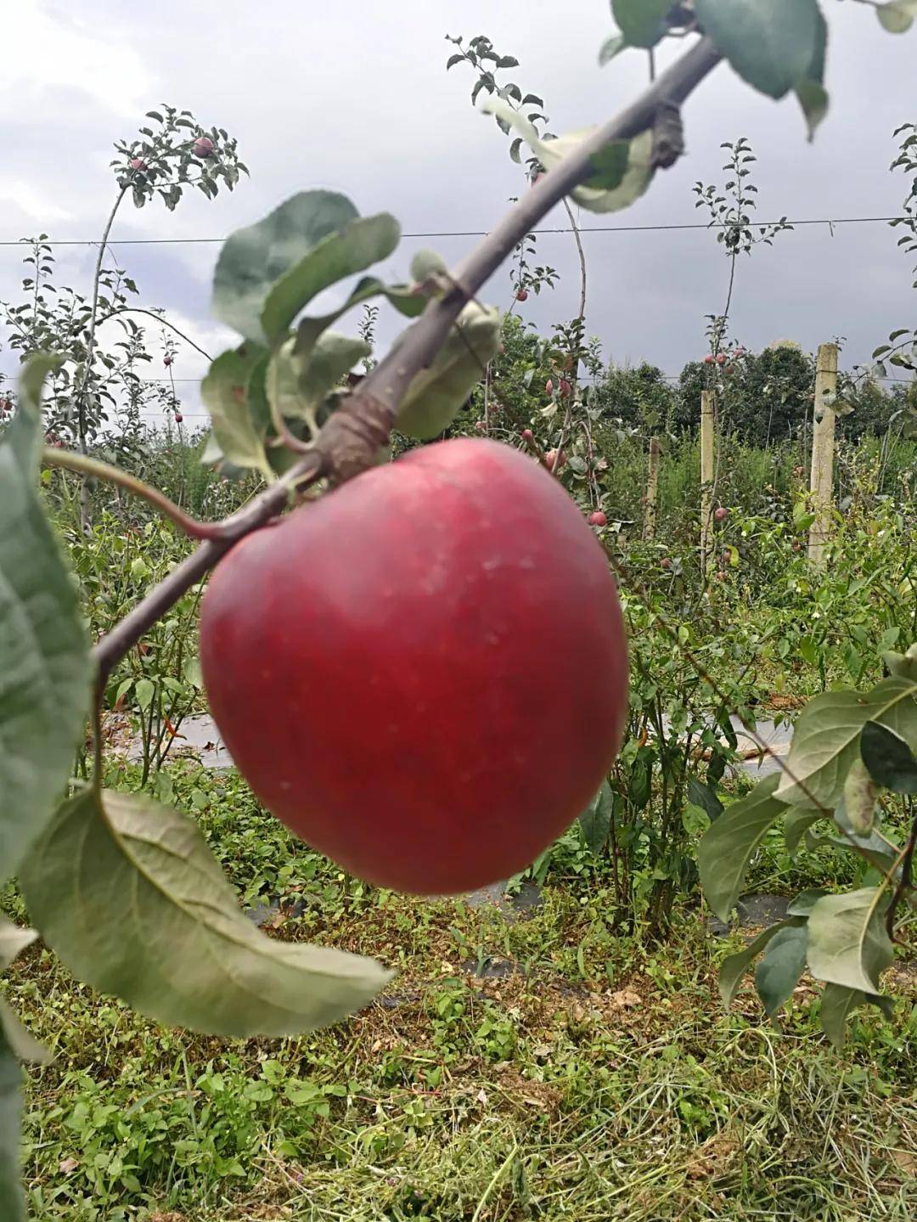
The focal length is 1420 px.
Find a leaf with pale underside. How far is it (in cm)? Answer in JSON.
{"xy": [173, 926], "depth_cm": 26.5}
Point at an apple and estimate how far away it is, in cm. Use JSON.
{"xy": [420, 665], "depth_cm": 24.0}
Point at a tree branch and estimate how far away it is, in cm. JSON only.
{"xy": [410, 356], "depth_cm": 25.4}
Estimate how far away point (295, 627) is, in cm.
24.4
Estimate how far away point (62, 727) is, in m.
0.209
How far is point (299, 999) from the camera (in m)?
0.248
